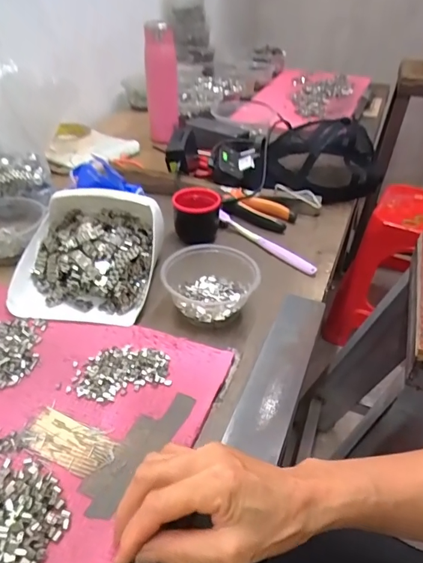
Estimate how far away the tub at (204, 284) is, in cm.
49.5
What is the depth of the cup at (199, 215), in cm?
61.4
